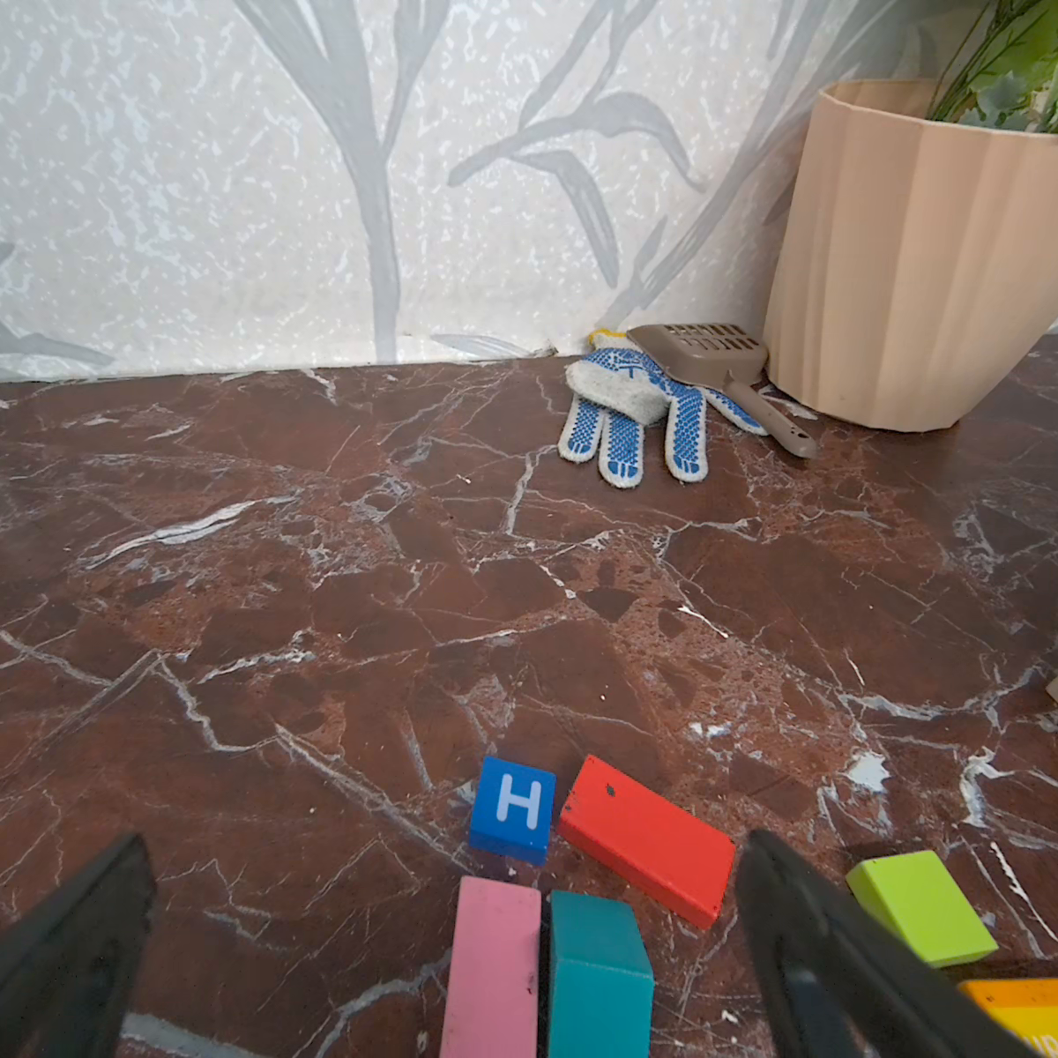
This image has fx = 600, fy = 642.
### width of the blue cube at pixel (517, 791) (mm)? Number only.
30

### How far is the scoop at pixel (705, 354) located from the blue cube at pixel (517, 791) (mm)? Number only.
372

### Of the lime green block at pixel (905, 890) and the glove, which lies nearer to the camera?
lime green block

